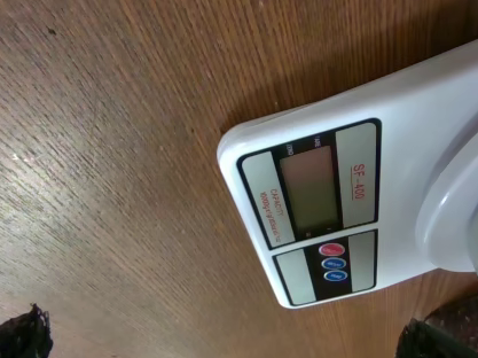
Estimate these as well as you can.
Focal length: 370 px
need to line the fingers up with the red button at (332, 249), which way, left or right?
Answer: right
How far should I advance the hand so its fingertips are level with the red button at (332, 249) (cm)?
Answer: 9.9 cm
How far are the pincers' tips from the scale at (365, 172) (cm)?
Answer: 9.7 cm
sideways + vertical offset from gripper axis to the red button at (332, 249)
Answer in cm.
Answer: right: 5.6 cm, down: 3.7 cm
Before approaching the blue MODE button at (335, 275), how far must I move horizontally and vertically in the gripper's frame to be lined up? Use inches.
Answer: right: 2.5 in, down: 2.5 in
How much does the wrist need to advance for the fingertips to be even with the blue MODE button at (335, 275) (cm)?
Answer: 11.1 cm
